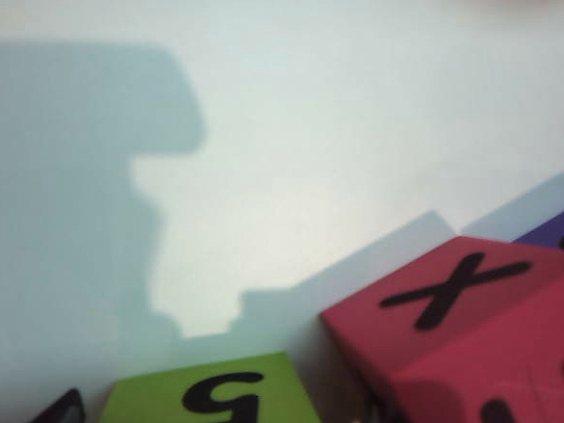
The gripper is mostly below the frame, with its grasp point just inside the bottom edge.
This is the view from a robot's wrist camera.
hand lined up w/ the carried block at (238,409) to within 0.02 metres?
yes
